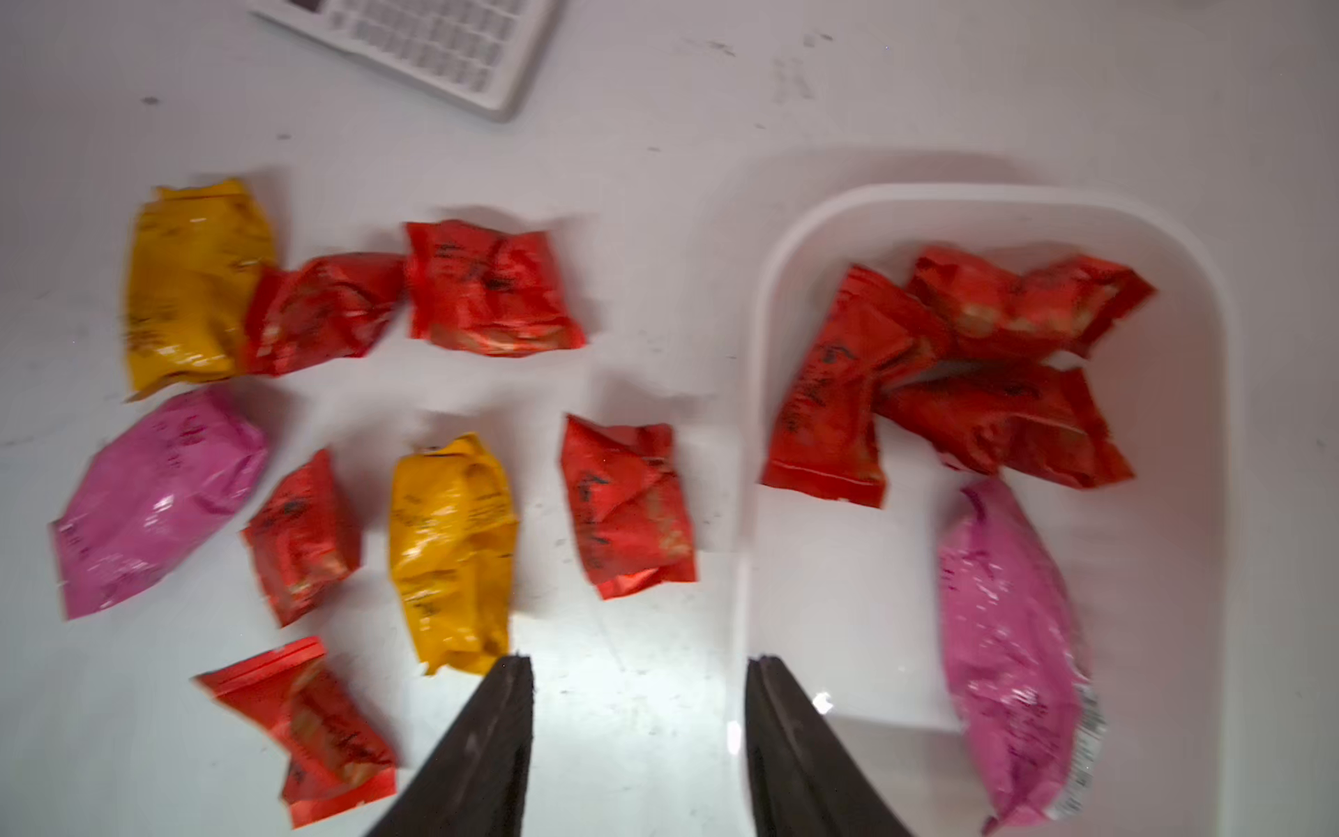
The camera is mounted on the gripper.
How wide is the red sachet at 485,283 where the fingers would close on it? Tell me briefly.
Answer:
Something like 7.3cm.
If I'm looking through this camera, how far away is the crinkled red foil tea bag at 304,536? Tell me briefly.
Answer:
Approximately 21.4cm.
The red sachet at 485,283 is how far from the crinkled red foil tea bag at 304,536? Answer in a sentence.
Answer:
That's roughly 13.7cm.
